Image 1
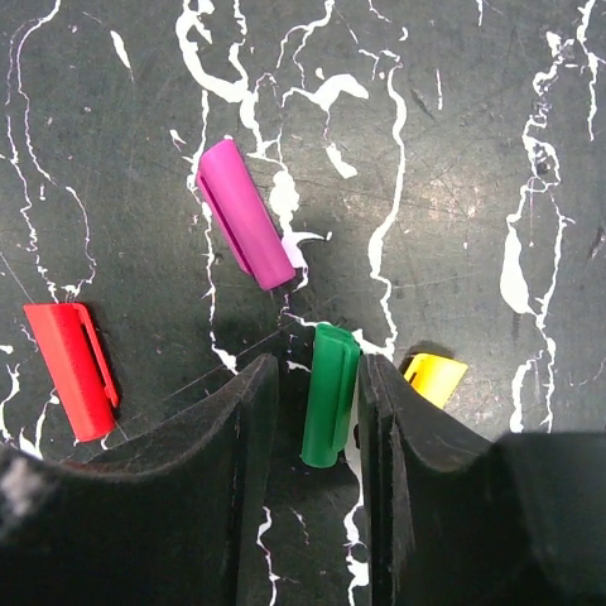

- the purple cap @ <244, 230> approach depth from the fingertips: 2.2 centimetres.
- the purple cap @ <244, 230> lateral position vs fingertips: Left: 1.9 centimetres.
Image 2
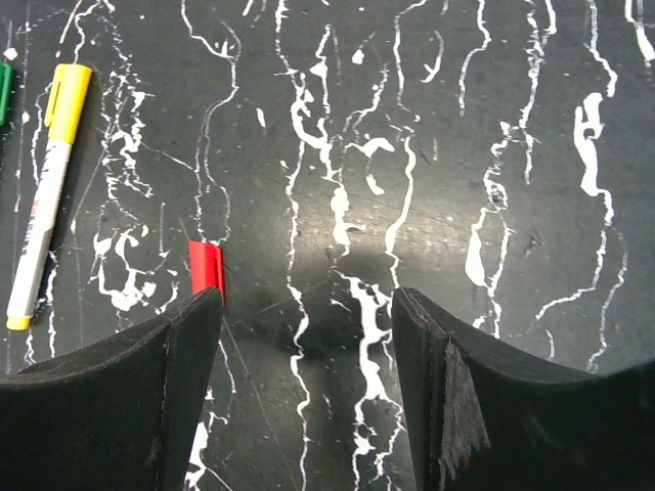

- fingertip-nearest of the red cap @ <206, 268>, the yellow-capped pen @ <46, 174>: The red cap.
